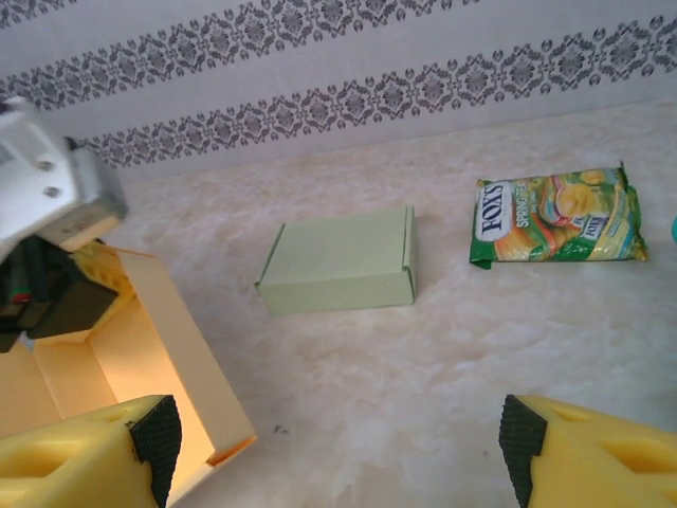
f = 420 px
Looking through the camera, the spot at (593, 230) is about thirty-six centimetres away.
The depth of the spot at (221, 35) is sixty-one centimetres.
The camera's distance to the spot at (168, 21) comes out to sixty-two centimetres.
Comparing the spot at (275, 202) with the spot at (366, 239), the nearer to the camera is the spot at (366, 239).
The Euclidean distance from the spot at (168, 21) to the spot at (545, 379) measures sixty-eight centimetres.
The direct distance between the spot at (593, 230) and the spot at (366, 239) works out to twenty centimetres.
